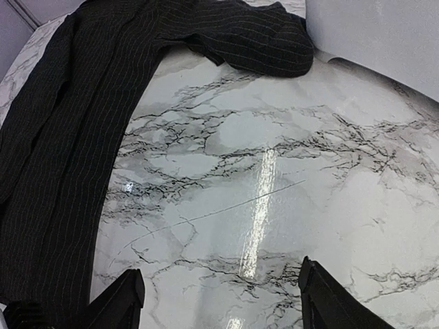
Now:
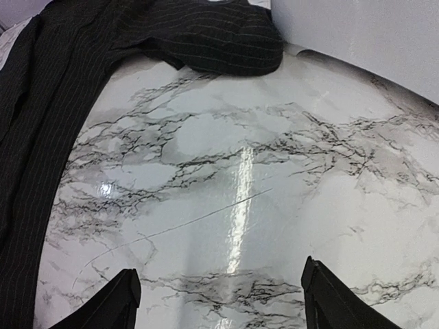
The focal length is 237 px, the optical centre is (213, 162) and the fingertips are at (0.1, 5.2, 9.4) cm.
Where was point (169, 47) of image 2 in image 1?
[211, 44]
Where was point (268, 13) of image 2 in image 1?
[302, 22]
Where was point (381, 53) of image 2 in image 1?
[403, 62]
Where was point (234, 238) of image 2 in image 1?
[268, 224]
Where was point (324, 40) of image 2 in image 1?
[352, 49]
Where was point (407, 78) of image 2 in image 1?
[427, 86]
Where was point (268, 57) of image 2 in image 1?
[299, 61]
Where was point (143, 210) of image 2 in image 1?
[185, 196]
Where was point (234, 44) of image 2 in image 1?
[269, 47]
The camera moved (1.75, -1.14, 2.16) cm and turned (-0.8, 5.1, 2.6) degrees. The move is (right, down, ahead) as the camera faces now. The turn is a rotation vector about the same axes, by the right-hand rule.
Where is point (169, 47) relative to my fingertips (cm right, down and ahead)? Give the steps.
In image 1: (211, 44)
Lens distortion: too large to triangulate
Depth by eye ≈ 23.0 cm
Right of the camera ≈ -4.8 cm
Down from the camera ≈ -12.3 cm
From the fingertips = (right, down, depth) − fingertips = (-4.8, -12.3, 23.0) − (0.1, 5.2, 9.4) = (-4.9, -17.5, 13.6) cm
Between the fingers? no
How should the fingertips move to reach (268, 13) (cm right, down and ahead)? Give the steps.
In image 1: (302, 22)
Lens distortion: too large to triangulate
Depth by eye ≈ 21.2 cm
Right of the camera ≈ 5.8 cm
Down from the camera ≈ -15.8 cm
From the fingertips = (right, down, depth) − fingertips = (5.8, -15.8, 21.2) − (0.1, 5.2, 9.4) = (5.7, -21.0, 11.8) cm
Between the fingers? no
